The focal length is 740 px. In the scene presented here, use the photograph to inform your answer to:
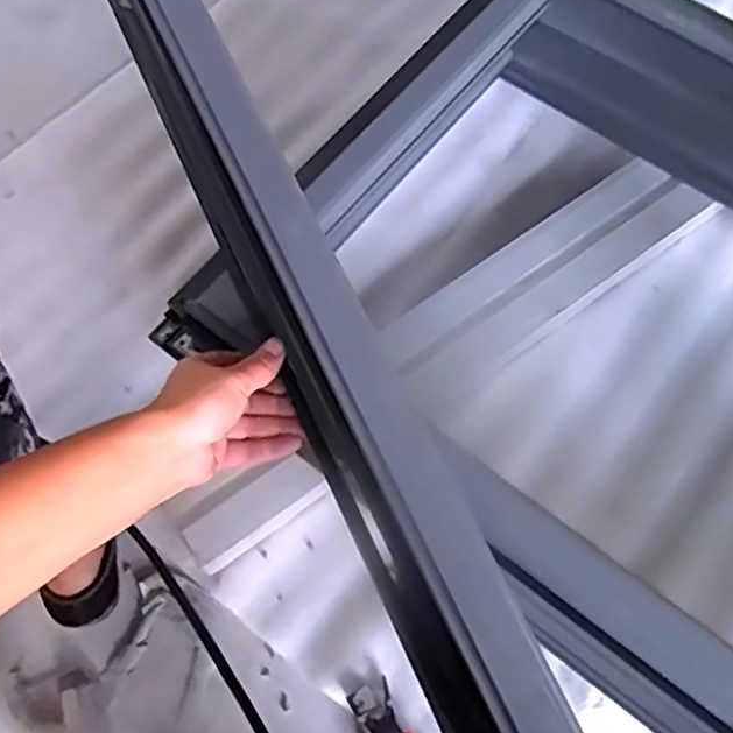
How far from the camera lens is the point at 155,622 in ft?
2.399

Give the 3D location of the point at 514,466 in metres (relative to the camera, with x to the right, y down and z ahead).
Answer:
(0.156, 0.106, 0.773)

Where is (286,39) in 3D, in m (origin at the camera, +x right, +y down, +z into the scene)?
(-0.111, -0.453, 1.026)

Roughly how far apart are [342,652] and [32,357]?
0.453m

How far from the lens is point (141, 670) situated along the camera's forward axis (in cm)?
71.8

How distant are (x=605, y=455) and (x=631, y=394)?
8.4 centimetres

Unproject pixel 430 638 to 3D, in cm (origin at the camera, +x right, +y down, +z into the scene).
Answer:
(4.1, 17.4, 47.0)

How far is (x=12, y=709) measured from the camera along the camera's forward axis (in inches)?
28.05

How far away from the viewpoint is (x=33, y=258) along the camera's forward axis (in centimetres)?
86.4

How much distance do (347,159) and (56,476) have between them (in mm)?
354

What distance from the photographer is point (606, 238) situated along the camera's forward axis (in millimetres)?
844

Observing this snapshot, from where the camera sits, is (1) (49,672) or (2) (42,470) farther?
(1) (49,672)

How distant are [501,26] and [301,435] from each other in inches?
16.39

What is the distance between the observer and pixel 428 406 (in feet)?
2.522

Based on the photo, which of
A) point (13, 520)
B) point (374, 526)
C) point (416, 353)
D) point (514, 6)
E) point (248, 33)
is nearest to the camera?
point (13, 520)

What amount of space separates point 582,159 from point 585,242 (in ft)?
0.491

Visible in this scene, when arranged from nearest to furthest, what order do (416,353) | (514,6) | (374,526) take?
(374,526)
(514,6)
(416,353)

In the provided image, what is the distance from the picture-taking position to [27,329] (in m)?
0.818

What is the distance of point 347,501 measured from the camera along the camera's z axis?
0.520 meters

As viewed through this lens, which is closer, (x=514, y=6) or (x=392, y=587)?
(x=392, y=587)

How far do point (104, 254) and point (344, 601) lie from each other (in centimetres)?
49.2

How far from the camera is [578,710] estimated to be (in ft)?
2.282

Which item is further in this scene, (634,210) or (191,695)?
(634,210)
